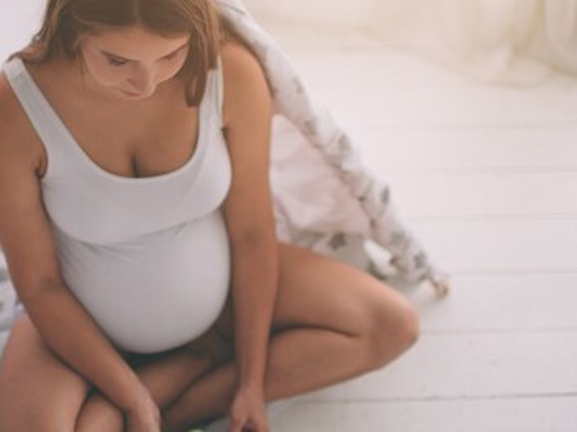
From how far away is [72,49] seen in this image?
3.34 ft

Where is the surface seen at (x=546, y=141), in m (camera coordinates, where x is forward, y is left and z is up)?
(1.92, -0.53, 0.15)

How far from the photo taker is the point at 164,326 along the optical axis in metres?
1.24

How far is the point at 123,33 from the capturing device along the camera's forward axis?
934 mm

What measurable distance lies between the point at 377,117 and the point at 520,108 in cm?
31

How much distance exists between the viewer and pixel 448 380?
1431 mm

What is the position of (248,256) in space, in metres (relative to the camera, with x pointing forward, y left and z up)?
(1.28, 0.06, -0.06)

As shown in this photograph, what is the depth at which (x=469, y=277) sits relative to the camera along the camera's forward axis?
5.32 ft

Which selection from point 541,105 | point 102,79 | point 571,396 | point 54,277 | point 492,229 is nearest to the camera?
point 102,79

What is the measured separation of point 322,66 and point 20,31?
0.95 meters

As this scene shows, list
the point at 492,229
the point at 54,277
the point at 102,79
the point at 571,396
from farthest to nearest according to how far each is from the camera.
the point at 492,229 → the point at 571,396 → the point at 54,277 → the point at 102,79

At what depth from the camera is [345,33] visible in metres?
2.24

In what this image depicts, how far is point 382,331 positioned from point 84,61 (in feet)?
1.94

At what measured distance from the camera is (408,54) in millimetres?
2185

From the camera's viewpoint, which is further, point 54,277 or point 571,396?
point 571,396

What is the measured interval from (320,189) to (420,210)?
0.35m

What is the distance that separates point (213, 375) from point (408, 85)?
1010mm

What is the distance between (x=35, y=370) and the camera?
119 centimetres

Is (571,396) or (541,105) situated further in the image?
(541,105)

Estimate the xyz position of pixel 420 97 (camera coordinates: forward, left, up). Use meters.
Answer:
(2.04, -0.29, 0.26)

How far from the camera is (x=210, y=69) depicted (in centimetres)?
112

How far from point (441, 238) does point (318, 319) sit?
1.48ft

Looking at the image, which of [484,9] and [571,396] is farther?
[484,9]
